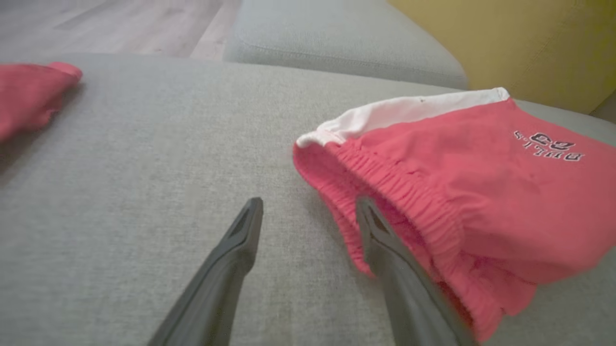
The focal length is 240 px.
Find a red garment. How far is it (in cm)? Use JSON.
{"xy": [488, 183], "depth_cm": 11.7}
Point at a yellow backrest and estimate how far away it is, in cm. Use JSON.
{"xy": [531, 46], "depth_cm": 45.1}
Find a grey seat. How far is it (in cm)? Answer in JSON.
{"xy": [340, 36], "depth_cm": 48.2}
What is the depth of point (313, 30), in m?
0.48
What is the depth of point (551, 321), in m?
0.12
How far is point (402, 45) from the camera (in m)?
0.51
